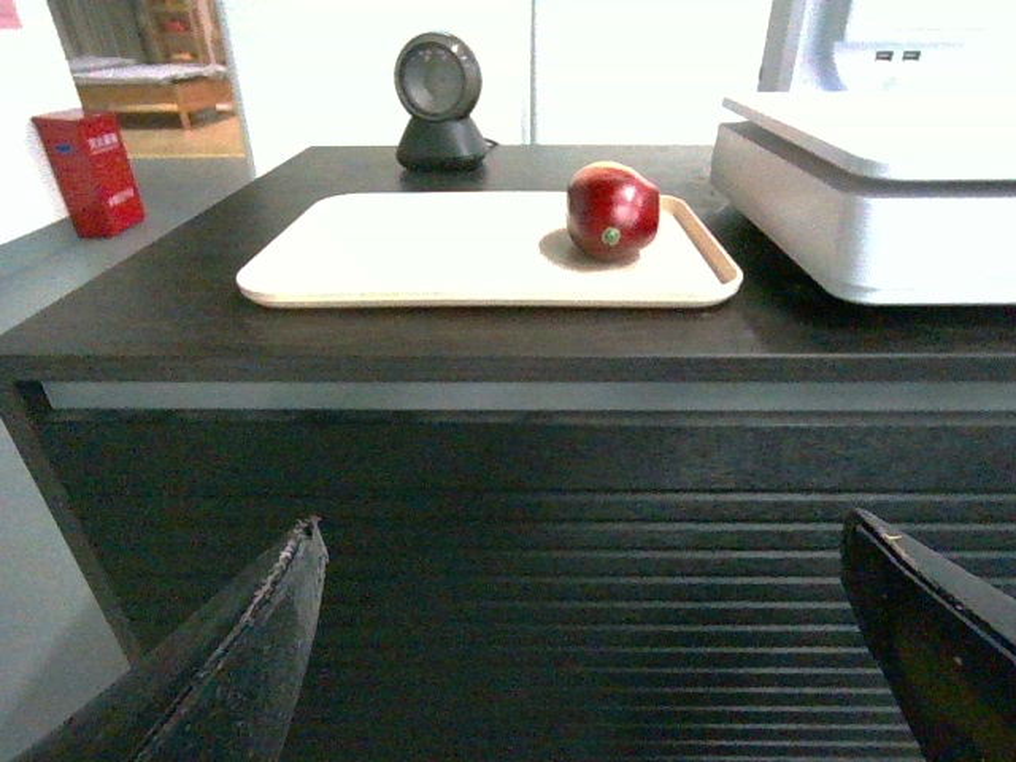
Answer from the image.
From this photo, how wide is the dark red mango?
6.0 cm.
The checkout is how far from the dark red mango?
21.1 cm.
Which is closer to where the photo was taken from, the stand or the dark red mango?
The dark red mango.
